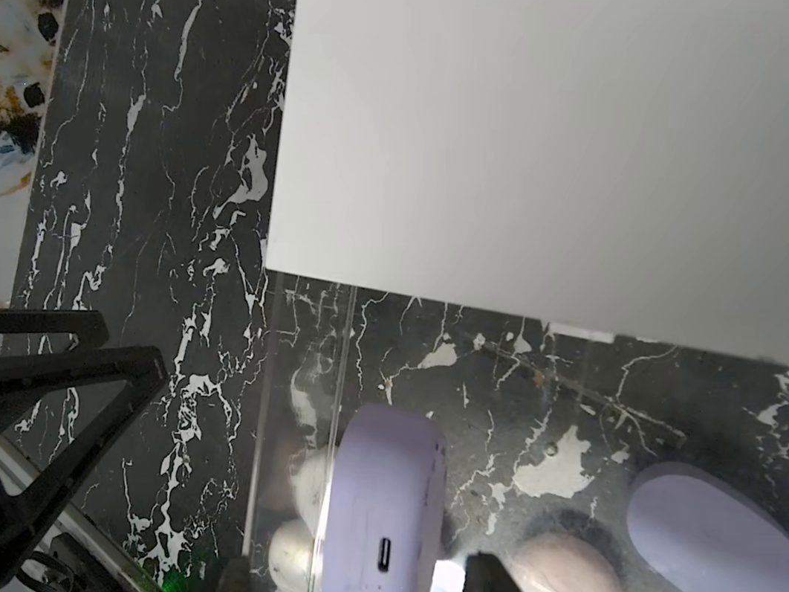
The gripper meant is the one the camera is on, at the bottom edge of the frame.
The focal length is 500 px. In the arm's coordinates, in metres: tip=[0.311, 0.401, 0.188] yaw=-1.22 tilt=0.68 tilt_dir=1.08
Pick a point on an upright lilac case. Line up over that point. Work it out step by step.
Upright lilac case: pixel (380, 521)
Going straight down, the gripper lands at: (524, 413)
Offset right in the picture ≈ -0.028 m
Offset up in the picture ≈ -0.018 m
Picture right, in the arm's axes = (cos(yaw), sin(yaw)) = (cos(-1.22), sin(-1.22)) = (0.344, -0.939)
Picture up, in the arm's axes = (-sin(yaw), cos(yaw)) = (0.939, 0.344)
Move = offset right × picture right + offset up × picture up = -0.028 × (0.344, -0.939) + (-0.018) × (0.939, 0.344) = (-0.027, 0.020) m
Goal = tip + move = (0.311, 0.401) + (-0.027, 0.020) = (0.284, 0.421) m
Length of the move = √((-0.027)² + 0.020²) = 0.034 m
Lined up already (within 0.02 m)? 0.034 ≥ 0.02, so no
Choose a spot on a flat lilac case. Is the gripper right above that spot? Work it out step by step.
Flat lilac case: pixel (715, 542)
Going straight down, the gripper lands at: (524, 413)
Offset right in the picture ≈ 0.074 m
Offset up in the picture ≈ -0.033 m
Picture right, in the arm's axes = (cos(yaw), sin(yaw)) = (cos(-1.22), sin(-1.22)) = (0.344, -0.939)
Picture up, in the arm's axes = (-sin(yaw), cos(yaw)) = (0.939, 0.344)
Move = offset right × picture right + offset up × picture up = 0.074 × (0.344, -0.939) + (-0.033) × (0.939, 0.344) = (-0.006, -0.081) m
Goal = tip + move = (0.311, 0.401) + (-0.006, -0.081) = (0.305, 0.320) m
Length of the move = √((-0.006)² + (-0.081)²) = 0.081 m
Lined up (within 0.02 m)? 0.081 ≥ 0.02, so no
